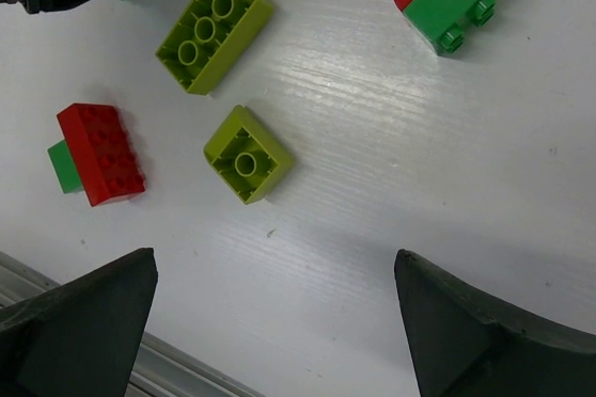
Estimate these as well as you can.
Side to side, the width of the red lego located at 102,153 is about 1.5 inches.
